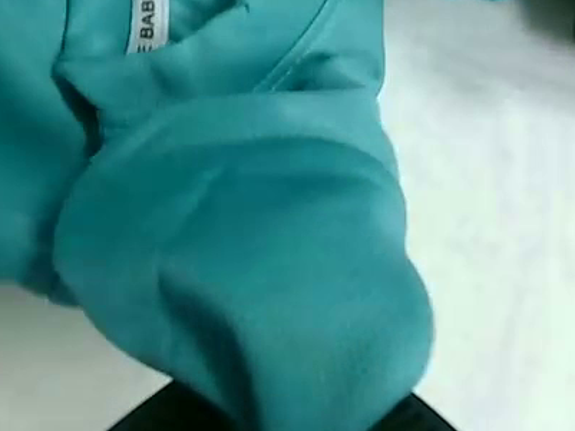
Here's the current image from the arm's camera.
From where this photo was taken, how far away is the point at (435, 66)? That's 179 millimetres.
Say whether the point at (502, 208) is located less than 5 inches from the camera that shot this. No
